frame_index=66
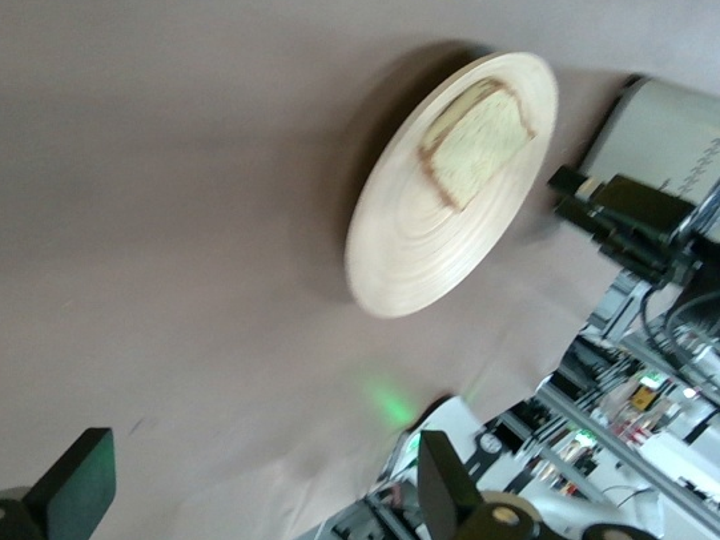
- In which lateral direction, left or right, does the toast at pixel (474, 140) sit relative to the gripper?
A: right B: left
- A
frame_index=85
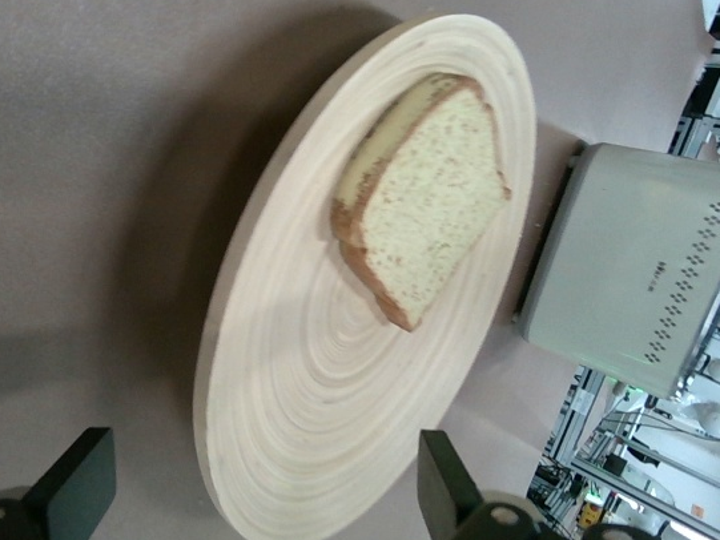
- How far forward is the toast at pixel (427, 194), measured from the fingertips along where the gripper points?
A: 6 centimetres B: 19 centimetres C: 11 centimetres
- C
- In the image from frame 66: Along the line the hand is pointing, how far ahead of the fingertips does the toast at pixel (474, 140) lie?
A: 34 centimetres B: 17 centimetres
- A
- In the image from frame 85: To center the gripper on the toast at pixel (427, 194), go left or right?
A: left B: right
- B
